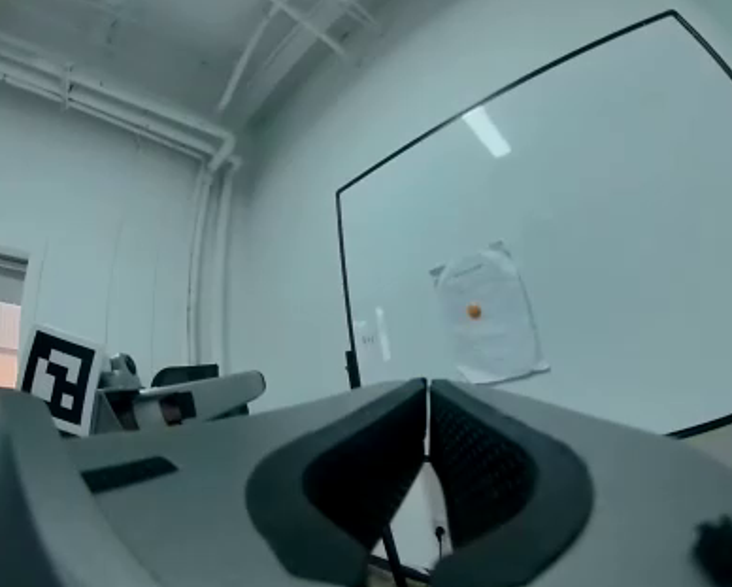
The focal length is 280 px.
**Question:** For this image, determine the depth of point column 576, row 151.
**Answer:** 0.441 m or so.

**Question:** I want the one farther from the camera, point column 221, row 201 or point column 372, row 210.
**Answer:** Point column 221, row 201 is deeper.

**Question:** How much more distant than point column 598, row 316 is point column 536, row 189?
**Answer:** By about 0.081 m.

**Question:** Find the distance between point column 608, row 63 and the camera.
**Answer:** About 0.356 m from the camera.

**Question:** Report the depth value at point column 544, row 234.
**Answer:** 0.503 m or so.

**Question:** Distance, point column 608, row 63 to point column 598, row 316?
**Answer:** ~0.585 m

